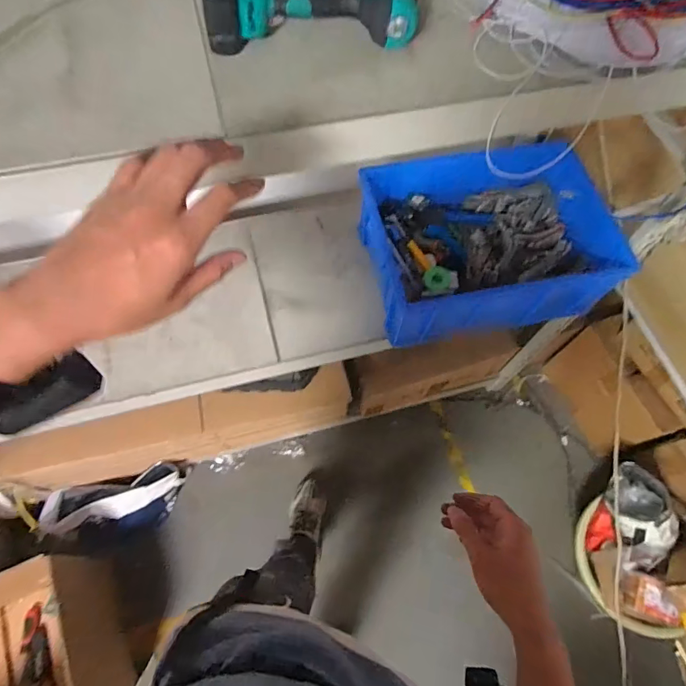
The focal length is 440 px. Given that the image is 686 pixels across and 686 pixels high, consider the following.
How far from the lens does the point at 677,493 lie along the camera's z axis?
1303 mm

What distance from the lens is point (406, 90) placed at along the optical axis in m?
0.47

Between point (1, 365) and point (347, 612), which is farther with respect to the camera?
point (347, 612)

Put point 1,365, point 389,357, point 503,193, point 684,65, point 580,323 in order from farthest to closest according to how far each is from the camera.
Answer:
1. point 580,323
2. point 389,357
3. point 503,193
4. point 684,65
5. point 1,365

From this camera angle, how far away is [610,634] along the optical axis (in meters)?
1.33

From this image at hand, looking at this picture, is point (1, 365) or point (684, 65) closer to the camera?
point (1, 365)

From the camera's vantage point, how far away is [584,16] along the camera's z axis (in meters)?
0.47

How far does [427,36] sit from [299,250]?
593mm

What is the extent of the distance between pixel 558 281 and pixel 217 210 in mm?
788

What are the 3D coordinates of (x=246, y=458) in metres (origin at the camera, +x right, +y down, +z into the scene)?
(-0.317, 0.382, 1.461)

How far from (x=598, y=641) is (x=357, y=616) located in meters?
0.73

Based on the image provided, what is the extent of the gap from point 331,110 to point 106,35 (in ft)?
0.90

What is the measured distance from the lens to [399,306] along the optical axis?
87.7 cm

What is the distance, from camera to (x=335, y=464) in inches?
59.71

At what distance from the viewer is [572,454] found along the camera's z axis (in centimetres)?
152.8

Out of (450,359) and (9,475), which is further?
(450,359)

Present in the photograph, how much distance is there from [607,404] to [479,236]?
2.754ft

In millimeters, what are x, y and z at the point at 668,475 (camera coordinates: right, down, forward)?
(970, 397, 1330)

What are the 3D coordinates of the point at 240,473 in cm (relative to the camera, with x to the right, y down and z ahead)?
(-33.9, 43.1, 146.0)

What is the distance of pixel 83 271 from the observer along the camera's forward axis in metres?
0.26

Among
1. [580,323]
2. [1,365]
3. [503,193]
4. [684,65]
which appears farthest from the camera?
[580,323]

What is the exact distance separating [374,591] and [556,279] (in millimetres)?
1086

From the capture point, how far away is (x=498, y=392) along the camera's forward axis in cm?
161.0
